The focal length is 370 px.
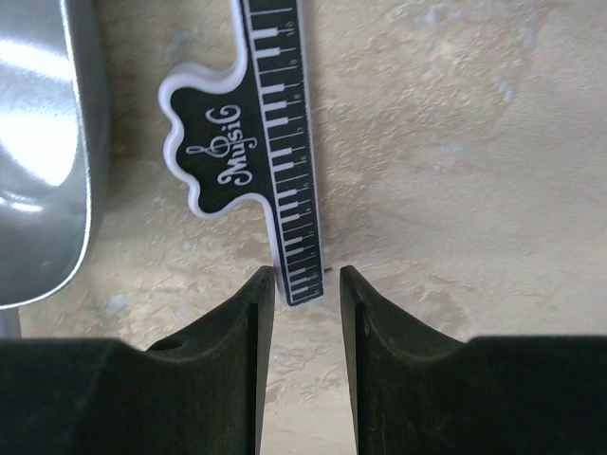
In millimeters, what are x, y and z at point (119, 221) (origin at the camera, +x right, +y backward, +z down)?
(-75, -146, -4)

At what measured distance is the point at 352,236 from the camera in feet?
0.501

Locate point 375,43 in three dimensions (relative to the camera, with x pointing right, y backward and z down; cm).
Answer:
(2.0, -11.4, -5.8)

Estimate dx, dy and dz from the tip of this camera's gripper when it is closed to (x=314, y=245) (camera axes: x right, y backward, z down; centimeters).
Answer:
(0.3, 0.2, -1.1)

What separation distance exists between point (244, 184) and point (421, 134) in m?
0.064

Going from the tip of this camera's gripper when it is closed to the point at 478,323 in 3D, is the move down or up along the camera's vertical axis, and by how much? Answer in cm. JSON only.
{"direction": "down", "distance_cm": 3.0}

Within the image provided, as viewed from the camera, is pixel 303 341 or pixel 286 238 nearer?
pixel 286 238

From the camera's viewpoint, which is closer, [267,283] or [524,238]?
[267,283]

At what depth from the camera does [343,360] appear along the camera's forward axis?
19.6 centimetres

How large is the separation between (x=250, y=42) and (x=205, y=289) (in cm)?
10.5

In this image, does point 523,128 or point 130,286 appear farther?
point 130,286

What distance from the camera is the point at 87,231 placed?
102 millimetres

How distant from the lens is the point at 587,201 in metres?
0.147

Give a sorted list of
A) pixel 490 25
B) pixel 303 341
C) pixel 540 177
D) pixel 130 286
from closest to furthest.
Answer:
1. pixel 490 25
2. pixel 540 177
3. pixel 130 286
4. pixel 303 341

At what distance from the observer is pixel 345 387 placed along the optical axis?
208 millimetres

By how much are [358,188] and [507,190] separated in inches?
2.29

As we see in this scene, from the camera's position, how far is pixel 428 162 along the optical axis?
136 millimetres

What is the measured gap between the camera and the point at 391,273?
0.539 ft

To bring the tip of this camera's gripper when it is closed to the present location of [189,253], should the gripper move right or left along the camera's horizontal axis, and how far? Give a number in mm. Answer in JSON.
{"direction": "left", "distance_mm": 49}

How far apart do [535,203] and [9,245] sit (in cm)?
19.4

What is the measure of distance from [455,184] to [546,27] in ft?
0.182

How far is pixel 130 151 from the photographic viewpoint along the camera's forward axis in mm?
130

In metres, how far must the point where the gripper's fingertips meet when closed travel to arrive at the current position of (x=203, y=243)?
0.044

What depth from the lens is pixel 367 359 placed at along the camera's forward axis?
7.8 cm

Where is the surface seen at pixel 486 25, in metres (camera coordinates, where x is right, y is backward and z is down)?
(0.054, -0.112, -0.063)

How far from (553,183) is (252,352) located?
129 millimetres

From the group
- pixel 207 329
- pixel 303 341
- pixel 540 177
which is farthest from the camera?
pixel 303 341
